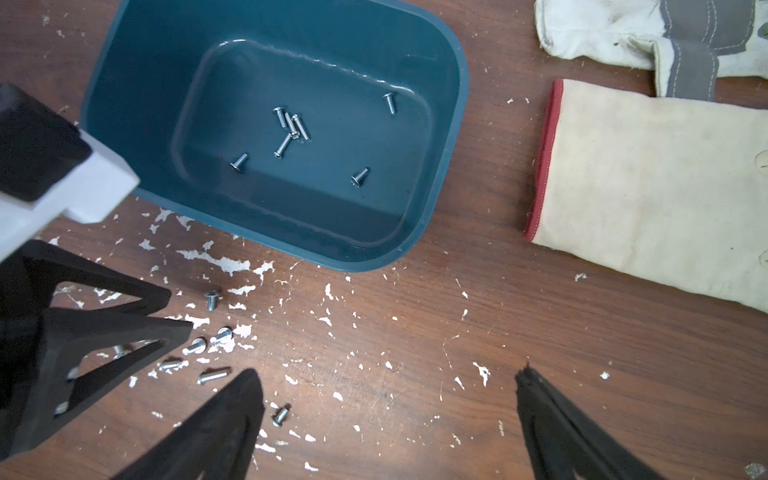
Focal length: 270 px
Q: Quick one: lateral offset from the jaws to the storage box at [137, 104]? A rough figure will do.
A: Left 7 in
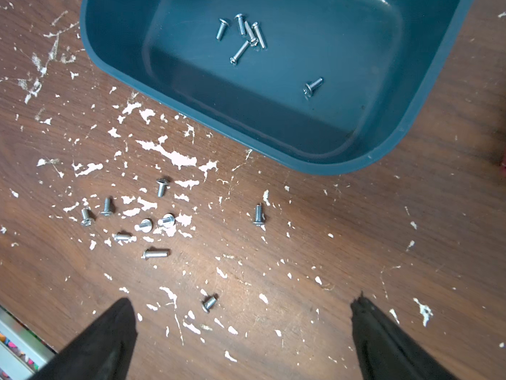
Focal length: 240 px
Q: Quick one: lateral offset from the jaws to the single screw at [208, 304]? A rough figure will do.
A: Left 1 in
